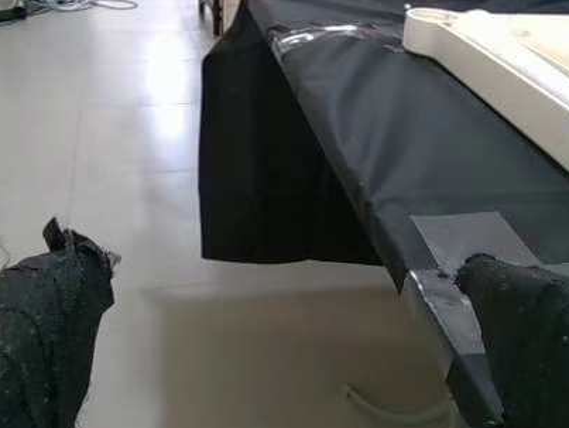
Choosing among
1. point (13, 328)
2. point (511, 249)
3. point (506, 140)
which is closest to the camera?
point (13, 328)

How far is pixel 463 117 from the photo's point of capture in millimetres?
447

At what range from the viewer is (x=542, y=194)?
14.02 inches

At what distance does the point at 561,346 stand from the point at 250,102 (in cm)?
76.9

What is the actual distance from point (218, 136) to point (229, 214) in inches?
5.41

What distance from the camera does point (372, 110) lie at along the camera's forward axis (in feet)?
1.46

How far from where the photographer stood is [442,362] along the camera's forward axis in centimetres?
25.2

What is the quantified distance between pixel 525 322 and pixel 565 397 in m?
0.01

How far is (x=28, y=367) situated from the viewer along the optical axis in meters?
0.07

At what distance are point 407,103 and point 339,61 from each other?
0.324 feet

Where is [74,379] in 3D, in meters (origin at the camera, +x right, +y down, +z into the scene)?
(-0.031, 0.024, 0.083)

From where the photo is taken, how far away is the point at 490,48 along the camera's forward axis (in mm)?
480

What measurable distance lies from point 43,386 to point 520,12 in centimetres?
76.4

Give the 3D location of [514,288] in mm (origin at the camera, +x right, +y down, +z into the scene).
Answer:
(35, 11, 89)

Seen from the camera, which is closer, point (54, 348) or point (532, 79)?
point (54, 348)

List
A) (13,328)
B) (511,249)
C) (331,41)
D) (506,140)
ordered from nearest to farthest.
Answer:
(13,328) → (511,249) → (506,140) → (331,41)

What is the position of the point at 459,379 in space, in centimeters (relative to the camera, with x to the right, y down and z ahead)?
(7.0, 6.7, 23.9)

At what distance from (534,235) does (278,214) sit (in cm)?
61.9

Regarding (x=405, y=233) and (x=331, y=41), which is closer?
(x=405, y=233)

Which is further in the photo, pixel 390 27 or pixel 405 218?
pixel 390 27

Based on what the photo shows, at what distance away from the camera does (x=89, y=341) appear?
93 millimetres

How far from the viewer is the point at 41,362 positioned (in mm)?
72

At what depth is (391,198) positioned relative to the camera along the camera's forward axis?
339mm
